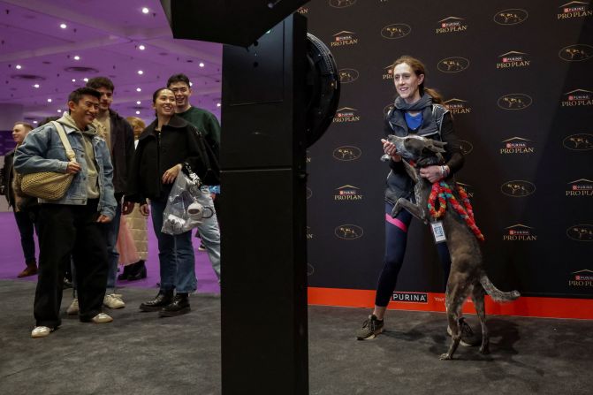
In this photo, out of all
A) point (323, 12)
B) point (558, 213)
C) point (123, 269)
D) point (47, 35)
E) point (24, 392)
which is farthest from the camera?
point (47, 35)

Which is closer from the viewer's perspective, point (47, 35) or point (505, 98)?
point (505, 98)

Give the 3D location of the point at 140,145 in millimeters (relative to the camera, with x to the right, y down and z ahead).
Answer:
(-1313, -438, 4441)

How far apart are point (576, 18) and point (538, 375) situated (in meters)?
2.75

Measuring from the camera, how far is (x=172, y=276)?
14.9 feet

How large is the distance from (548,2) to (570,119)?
931mm

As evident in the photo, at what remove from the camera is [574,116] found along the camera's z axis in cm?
404

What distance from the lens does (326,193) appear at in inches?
188

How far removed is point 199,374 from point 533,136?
3064 mm

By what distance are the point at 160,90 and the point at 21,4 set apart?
24.9 feet

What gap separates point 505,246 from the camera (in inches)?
166

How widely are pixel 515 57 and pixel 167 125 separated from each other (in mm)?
2841

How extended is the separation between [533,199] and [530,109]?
708 millimetres

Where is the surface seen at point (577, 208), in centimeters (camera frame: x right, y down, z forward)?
(215, 9, 404)

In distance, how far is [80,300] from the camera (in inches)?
163

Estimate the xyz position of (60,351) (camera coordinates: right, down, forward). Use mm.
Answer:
(-1483, 967, 3326)

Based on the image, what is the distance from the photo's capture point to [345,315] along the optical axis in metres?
4.27

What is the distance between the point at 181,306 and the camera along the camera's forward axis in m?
4.36

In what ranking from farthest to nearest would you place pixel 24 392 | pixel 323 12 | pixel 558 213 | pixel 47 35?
pixel 47 35
pixel 323 12
pixel 558 213
pixel 24 392

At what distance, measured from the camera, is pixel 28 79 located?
1672cm

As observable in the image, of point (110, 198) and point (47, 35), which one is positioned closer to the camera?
point (110, 198)

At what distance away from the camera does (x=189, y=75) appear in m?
16.5
